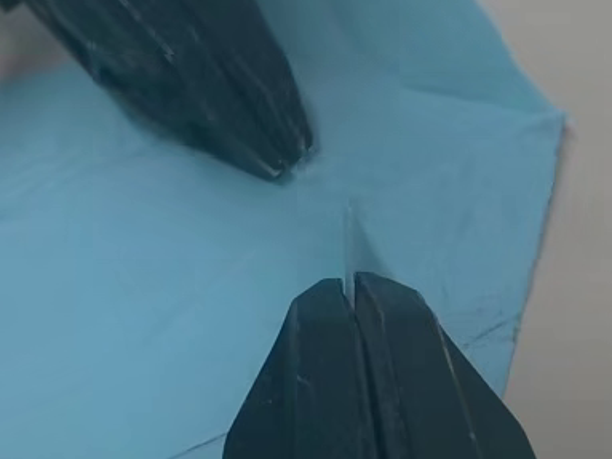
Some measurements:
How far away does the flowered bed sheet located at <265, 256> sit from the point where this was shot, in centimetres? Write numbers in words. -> no flowered bed sheet in view
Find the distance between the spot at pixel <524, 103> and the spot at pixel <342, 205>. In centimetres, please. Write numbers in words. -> four centimetres
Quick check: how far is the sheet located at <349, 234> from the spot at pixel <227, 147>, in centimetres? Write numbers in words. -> three centimetres
